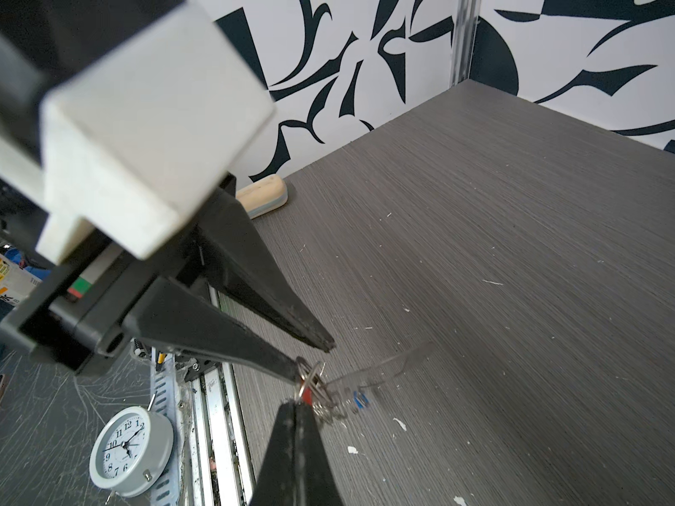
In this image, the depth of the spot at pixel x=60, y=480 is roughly 0.329 metres.
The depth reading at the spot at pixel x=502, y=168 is 0.546 metres.
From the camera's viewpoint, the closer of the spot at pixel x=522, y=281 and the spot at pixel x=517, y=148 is the spot at pixel x=522, y=281.
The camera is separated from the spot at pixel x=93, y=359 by 0.083 metres.
